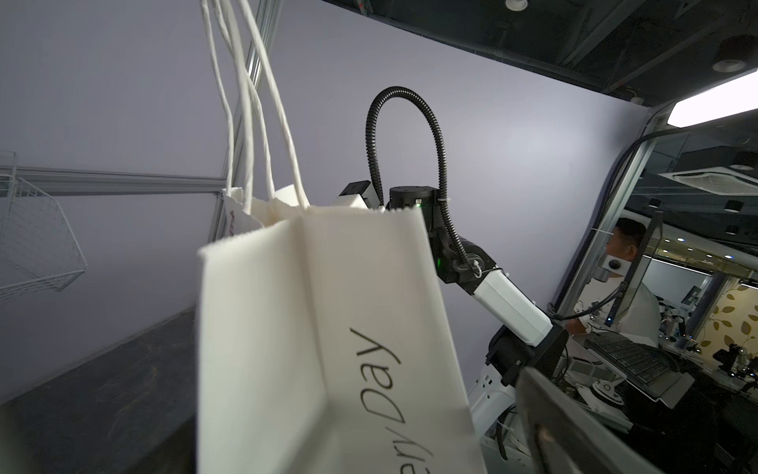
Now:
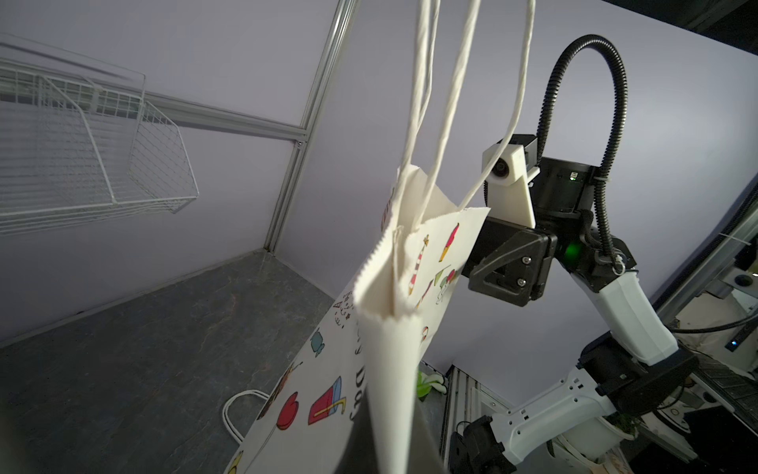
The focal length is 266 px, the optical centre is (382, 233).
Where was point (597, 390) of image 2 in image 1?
[502, 382]
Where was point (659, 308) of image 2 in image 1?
[564, 296]
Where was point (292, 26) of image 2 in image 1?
[197, 87]
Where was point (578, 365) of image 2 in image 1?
[486, 361]
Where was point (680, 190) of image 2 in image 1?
[556, 196]
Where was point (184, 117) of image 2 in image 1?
[72, 187]
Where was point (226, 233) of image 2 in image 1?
[143, 299]
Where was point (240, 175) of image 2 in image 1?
[153, 235]
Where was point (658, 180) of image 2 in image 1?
[539, 190]
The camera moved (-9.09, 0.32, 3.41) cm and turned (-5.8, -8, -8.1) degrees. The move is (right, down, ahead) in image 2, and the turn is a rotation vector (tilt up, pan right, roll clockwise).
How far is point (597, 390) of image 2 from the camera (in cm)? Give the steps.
Same point in image 1: (502, 382)
Lens distortion: small, but non-square pixels can throw off triangulation
Depth by eye ≈ 38.8 cm
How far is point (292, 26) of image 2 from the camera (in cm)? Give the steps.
Same point in image 1: (197, 87)
Lens distortion: small, but non-square pixels can throw off triangulation
Depth by eye ≈ 61.9 cm
